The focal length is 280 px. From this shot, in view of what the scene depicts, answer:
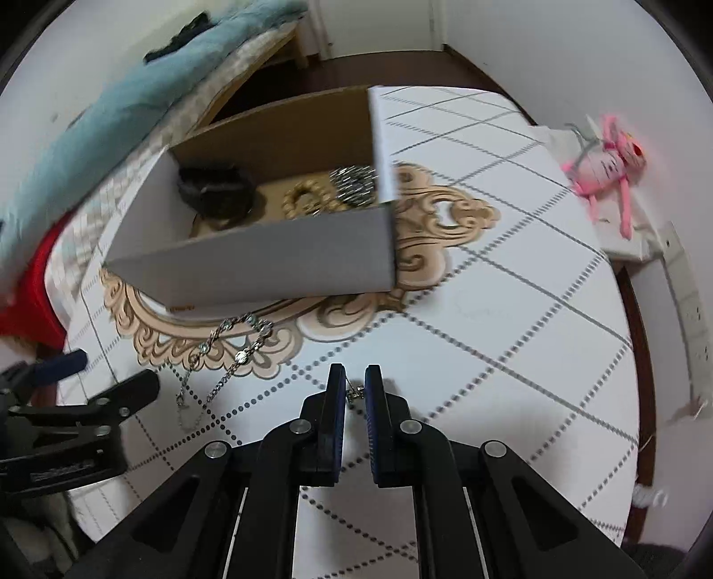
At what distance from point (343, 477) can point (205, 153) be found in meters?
0.247

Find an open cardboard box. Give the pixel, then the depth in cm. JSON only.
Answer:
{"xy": [268, 262], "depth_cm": 12.7}

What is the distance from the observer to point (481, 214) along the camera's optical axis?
0.558 ft

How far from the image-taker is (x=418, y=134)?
0.216 meters

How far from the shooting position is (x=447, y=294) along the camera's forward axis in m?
0.151

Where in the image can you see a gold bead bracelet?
(308,200)

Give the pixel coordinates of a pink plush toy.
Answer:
(611,160)

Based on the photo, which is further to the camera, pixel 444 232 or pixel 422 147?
pixel 422 147

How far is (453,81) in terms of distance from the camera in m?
1.080

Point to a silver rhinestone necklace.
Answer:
(232, 352)

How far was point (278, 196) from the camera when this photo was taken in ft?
0.666

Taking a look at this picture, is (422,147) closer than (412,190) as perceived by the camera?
No

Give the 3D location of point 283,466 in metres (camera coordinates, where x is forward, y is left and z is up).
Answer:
(0.061, 0.019, -0.043)

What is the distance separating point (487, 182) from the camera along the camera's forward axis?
0.593 ft

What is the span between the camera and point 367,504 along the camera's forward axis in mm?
112

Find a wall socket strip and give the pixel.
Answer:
(695, 311)

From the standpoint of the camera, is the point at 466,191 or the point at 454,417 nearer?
the point at 454,417

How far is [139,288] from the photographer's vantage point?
0.482 ft

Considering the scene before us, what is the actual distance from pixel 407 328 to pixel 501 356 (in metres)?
0.055

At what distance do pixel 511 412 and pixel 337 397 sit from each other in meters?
0.095

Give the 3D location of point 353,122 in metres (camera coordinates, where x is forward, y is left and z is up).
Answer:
(0.166, 0.001, 0.129)

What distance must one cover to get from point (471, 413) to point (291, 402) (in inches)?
3.78
